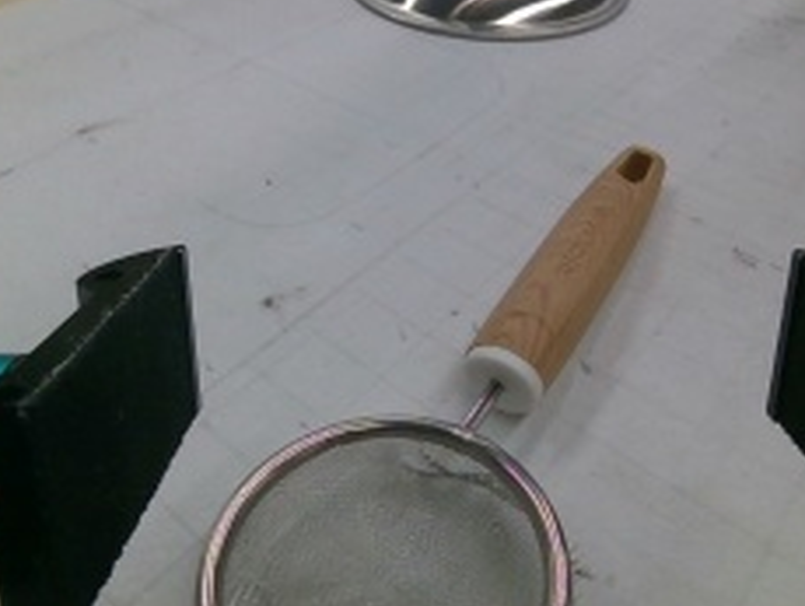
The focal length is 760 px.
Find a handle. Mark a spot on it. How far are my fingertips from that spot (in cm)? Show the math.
Where the fingertips would meet: at (474, 303), depth ≈ 11.4 cm
Handle: at (537, 327), depth ≈ 18.5 cm
Forward = object depth - fingertip depth = 18.5 - 11.4 = 7.1 cm
Right of the fingertips ≈ 2.1 cm
Down from the fingertips ≈ 1.1 cm
Distance = √(forward² + right² + down²) = √(7.1² + 2.1² + 1.1²) = 7.5 cm
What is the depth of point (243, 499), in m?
0.164
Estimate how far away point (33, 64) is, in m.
0.318
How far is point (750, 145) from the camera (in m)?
0.289
